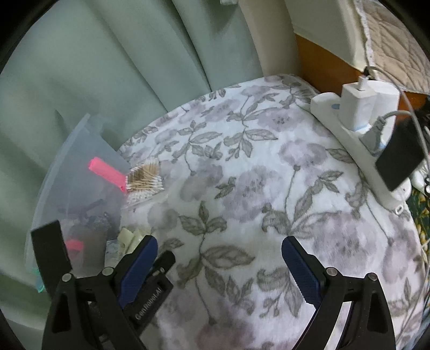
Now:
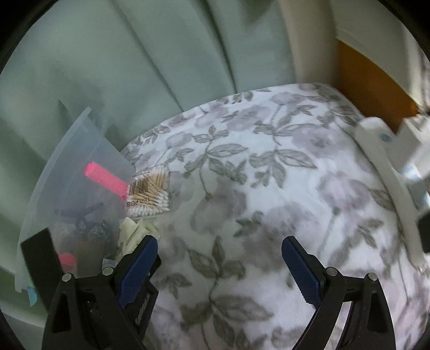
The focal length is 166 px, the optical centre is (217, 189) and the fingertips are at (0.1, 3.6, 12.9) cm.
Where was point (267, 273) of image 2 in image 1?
[244, 223]
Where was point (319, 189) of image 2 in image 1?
[281, 154]
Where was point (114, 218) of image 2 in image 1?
[115, 208]
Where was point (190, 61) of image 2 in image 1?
[171, 69]
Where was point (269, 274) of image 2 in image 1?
[246, 223]
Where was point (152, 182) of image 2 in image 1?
[146, 170]
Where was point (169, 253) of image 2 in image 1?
[164, 223]
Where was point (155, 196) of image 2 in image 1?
[150, 180]
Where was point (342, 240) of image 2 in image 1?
[305, 189]
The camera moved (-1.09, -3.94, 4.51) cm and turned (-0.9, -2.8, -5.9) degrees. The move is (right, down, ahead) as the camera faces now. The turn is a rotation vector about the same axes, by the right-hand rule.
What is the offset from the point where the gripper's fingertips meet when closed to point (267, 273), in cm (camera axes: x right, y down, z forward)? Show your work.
In image 1: (244, 223)
Lens distortion: too large to triangulate
Depth ≈ 13.2 cm
Right of the camera ≈ 4.5 cm
Down from the camera ≈ 7.7 cm
Offset = (right, down, depth) - fingertips = (4.5, 7.7, 13.2) - (0.1, 3.6, 12.9) = (4.4, 4.1, 0.3) cm
Between the fingers? no
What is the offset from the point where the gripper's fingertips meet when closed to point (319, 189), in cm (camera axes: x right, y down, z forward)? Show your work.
In image 1: (281, 154)
Lens distortion: too large to triangulate
Depth ≈ 14.9 cm
Right of the camera ≈ 10.7 cm
Down from the camera ≈ 0.1 cm
Offset = (right, down, depth) - fingertips = (10.7, 0.1, 14.9) - (0.1, 3.6, 12.9) = (10.6, -3.5, 2.0) cm
Between the fingers? no
